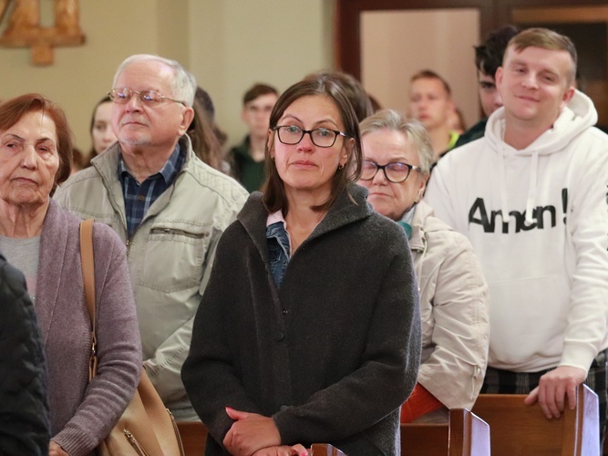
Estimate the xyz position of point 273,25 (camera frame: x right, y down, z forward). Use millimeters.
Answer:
(-193, -1262, 11408)

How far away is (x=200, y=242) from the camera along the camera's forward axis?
16.3ft

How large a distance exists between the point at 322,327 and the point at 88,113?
7.48 metres

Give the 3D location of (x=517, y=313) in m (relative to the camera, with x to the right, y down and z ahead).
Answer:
(0.61, 0.24, 5.23)

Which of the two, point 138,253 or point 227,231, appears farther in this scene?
point 138,253

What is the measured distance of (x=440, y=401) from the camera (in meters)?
4.70

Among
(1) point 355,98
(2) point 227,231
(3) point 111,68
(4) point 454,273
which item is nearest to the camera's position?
(2) point 227,231

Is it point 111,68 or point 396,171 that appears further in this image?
point 111,68

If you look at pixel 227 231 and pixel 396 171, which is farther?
pixel 396 171

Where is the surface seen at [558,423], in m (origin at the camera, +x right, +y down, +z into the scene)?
(0.65, 0.50, 4.72)

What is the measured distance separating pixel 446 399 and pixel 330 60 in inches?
281

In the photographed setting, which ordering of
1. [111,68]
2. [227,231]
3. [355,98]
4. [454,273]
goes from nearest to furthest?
[227,231] → [454,273] → [355,98] → [111,68]

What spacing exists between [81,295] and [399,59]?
32.4ft

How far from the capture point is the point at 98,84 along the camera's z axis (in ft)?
36.4

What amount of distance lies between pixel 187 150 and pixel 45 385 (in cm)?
261

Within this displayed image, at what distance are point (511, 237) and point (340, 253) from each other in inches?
61.5

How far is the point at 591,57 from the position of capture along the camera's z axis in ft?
39.9

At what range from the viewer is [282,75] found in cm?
1139

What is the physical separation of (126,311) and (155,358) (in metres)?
0.68

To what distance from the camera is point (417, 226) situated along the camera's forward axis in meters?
4.89

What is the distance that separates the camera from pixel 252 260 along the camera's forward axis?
3932 millimetres

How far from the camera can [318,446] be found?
3343 mm

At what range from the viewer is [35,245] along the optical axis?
4065 mm
